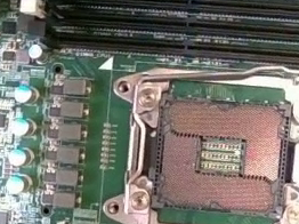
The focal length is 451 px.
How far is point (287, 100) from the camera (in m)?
0.202
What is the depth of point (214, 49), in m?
0.203
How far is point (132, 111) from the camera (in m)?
0.203
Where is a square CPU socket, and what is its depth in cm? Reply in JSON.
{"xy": [216, 151], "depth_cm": 20.5}
